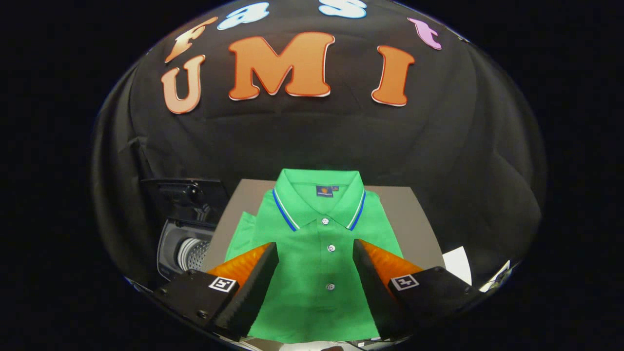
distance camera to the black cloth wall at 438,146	0.684 m.
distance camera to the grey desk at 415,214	0.288 m.
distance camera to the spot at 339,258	0.193 m.
